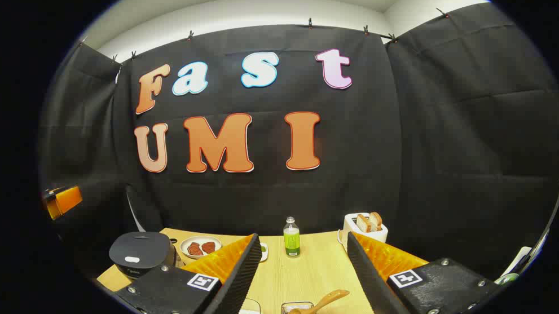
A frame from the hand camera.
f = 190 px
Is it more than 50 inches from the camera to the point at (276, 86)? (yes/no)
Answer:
No
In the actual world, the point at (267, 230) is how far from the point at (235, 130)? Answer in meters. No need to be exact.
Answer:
0.58 meters
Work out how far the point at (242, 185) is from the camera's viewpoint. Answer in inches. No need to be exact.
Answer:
33 inches
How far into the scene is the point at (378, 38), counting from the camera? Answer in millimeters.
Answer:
786 millimeters
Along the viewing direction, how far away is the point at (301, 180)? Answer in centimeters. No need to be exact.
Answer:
83 centimeters
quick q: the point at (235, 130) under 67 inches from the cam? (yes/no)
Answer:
Yes
